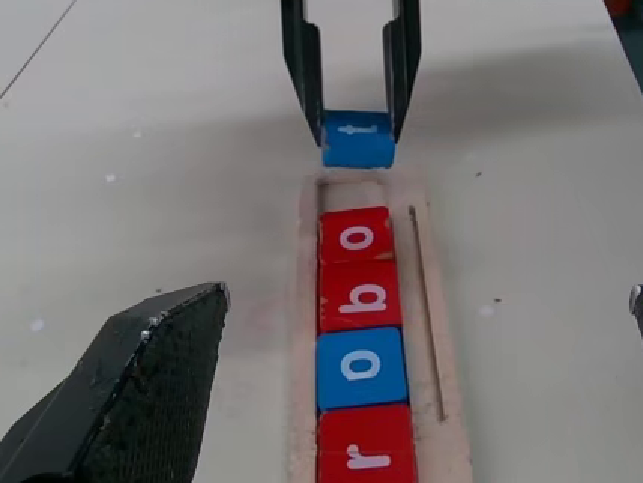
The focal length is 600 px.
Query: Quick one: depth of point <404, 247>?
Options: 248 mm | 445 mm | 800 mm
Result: 248 mm
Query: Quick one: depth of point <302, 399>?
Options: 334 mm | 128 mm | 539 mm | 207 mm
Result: 207 mm
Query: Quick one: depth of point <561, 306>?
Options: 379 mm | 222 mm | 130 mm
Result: 222 mm
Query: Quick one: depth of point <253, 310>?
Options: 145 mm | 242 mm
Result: 242 mm
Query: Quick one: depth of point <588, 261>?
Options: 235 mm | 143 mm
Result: 235 mm
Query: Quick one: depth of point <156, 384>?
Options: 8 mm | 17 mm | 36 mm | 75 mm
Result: 75 mm
